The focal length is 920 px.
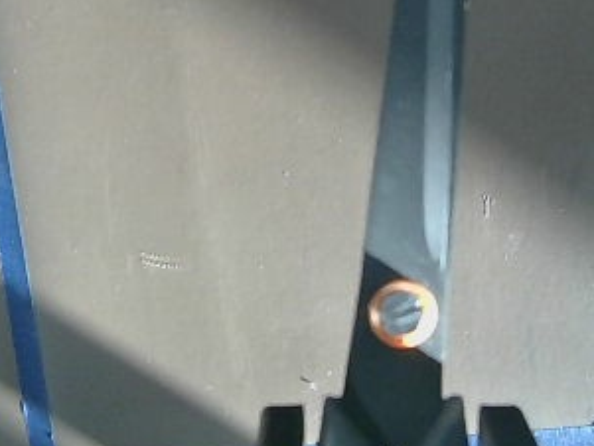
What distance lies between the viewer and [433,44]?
13.6 centimetres

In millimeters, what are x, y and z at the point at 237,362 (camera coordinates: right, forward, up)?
(-22, 343, -52)

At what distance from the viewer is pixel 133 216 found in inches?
13.29

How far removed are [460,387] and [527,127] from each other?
0.10 metres

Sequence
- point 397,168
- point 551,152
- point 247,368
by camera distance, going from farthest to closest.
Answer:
1. point 247,368
2. point 551,152
3. point 397,168

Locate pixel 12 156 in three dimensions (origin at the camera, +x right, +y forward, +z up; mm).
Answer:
(-102, 337, 24)

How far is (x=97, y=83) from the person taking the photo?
13.00 inches

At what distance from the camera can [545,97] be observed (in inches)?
12.53

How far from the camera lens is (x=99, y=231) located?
34.0cm

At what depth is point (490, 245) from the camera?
0.33m

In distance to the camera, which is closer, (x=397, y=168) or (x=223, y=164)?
(x=397, y=168)

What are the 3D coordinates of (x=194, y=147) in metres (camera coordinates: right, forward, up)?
(-0.037, 0.331, 0.027)

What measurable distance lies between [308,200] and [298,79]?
43mm

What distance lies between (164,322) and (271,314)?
0.131 ft

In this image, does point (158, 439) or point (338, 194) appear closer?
point (338, 194)

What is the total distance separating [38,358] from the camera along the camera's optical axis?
35.0 centimetres

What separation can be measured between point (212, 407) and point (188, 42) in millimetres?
134

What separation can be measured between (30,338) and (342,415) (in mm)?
235

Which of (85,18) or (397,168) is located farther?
(85,18)

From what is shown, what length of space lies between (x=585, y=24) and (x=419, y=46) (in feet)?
0.65

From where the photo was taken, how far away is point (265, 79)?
1.067 ft

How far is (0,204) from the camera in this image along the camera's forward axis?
1.119 feet

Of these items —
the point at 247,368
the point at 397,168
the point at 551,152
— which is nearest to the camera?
the point at 397,168
